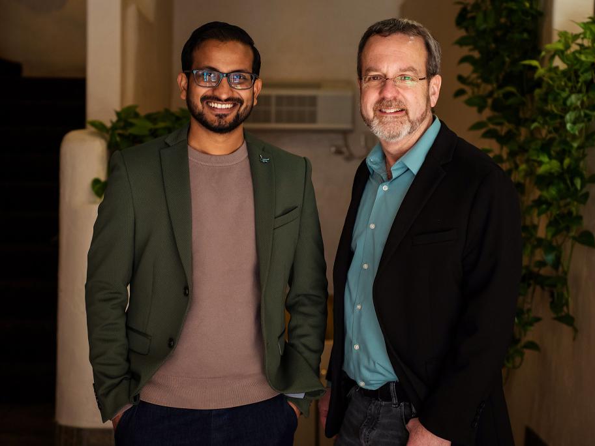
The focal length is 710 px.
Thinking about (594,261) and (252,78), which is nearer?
(252,78)

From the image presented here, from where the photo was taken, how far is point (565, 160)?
2656 millimetres

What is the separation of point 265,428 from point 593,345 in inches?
55.8

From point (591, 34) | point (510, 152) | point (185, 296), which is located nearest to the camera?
point (185, 296)

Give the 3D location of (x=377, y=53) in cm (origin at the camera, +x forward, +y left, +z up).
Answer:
(175, -20, 42)

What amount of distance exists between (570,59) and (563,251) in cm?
77

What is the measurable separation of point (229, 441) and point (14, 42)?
238 inches

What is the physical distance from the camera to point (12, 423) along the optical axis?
398 cm

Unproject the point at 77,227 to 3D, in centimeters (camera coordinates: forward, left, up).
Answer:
(323, 100, -2)

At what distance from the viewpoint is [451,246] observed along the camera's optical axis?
1574 millimetres

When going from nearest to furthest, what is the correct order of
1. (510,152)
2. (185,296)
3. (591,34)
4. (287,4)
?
1. (185,296)
2. (591,34)
3. (510,152)
4. (287,4)

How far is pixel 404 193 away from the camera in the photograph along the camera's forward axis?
5.71 ft

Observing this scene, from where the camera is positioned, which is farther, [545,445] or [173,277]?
[545,445]

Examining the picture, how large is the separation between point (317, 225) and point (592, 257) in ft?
4.10

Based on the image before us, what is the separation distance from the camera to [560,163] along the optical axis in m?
2.71

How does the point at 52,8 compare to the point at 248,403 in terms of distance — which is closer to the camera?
the point at 248,403

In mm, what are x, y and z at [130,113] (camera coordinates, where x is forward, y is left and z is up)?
(3355, 785, 515)

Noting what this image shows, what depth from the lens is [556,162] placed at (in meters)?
2.68

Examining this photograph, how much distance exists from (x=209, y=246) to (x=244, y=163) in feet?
0.82

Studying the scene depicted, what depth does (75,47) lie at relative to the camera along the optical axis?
6.88 m

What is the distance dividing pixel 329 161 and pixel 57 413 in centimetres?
329

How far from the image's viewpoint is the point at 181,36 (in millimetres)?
5752

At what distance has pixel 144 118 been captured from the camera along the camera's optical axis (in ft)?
11.0
